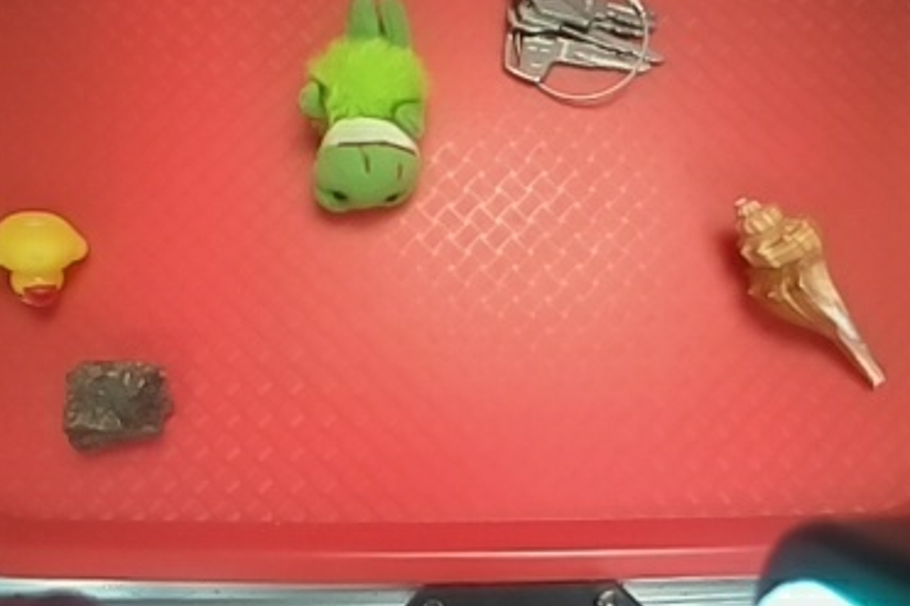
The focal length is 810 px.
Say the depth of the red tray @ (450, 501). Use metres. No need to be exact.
~0.28 m
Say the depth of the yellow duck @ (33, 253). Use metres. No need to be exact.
~0.27 m
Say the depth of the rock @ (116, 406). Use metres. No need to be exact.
~0.26 m
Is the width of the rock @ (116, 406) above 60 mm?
no
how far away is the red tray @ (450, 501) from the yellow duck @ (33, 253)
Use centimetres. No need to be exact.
~16 cm
